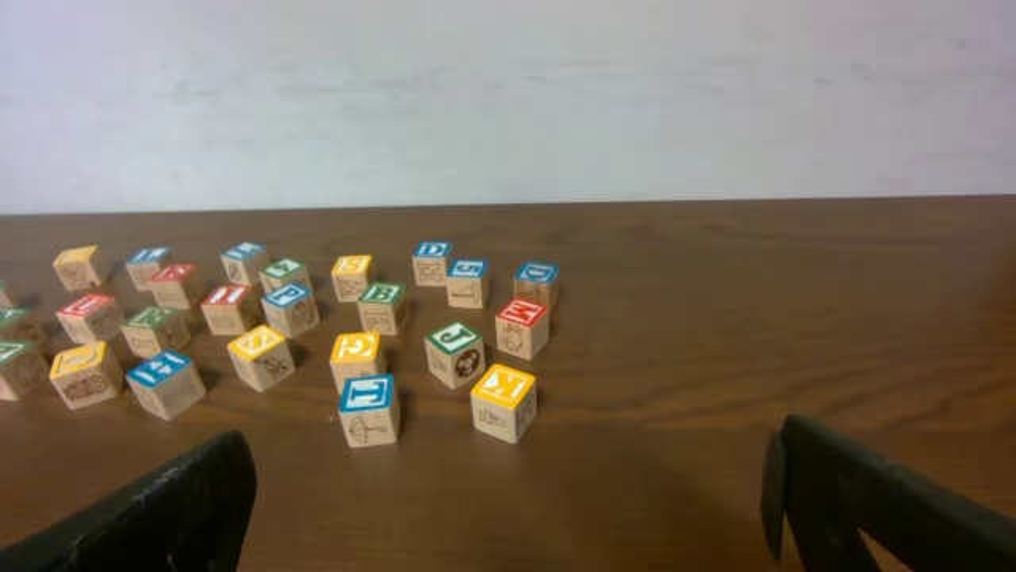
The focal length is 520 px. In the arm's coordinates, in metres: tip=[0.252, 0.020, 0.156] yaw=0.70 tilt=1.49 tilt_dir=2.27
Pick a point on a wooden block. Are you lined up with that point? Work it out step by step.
Wooden block: pixel (86, 375)
Going straight down, the gripper lands: below the picture
Offset right in the picture: about -0.290 m
Offset up in the picture: about 0.202 m
Picture right, in the arm's axes = (cos(yaw), sin(yaw)) = (cos(0.70), sin(0.70)) = (0.765, 0.644)
Picture up, in the arm's axes = (-sin(yaw), cos(yaw)) = (-0.644, 0.765)
Move = offset right * picture right + offset up * picture up = -0.290 * (0.765, 0.644) + 0.202 * (-0.644, 0.765) = (-0.352, -0.032) m
Target = tip + move = (0.252, 0.020) + (-0.352, -0.032) = (-0.100, -0.012) m
Distance to move = sqrt((-0.352)^2 + (-0.032)^2) = 0.353 m
Lined up (within 0.02 m)? 0.353 >= 0.02, so no
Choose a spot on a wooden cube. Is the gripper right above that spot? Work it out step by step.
Wooden cube: pixel (502, 396)
Going straight down, the gripper lands: below the picture
Offset right in the picture: about -0.008 m
Offset up in the picture: about 0.164 m
Picture right, in the arm's axes = (cos(yaw), sin(yaw)) = (cos(0.70), sin(0.70)) = (0.765, 0.644)
Picture up, in the arm's axes = (-sin(yaw), cos(yaw)) = (-0.644, 0.765)
Move = offset right * picture right + offset up * picture up = -0.008 * (0.765, 0.644) + 0.164 * (-0.644, 0.765) = (-0.112, 0.120) m
Target = tip + move = (0.252, 0.020) + (-0.112, 0.120) = (0.140, 0.140) m
Distance to move = sqrt((-0.112)^2 + 0.120^2) = 0.164 m
Lined up (within 0.02 m)? 0.164 >= 0.02, so no
